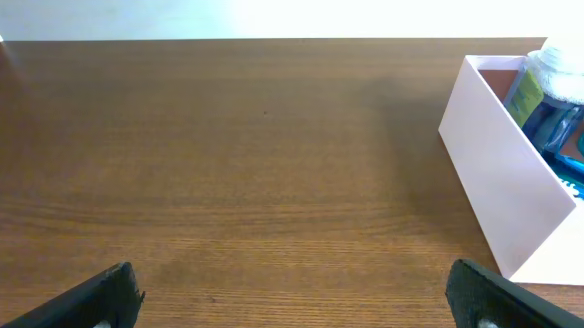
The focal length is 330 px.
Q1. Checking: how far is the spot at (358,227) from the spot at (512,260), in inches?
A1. 4.6in

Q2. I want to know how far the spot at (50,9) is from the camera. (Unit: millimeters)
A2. 578mm

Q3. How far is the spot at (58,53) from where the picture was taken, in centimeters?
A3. 56.9cm

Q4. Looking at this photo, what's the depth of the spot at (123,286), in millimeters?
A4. 89mm

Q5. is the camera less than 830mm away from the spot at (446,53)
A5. Yes

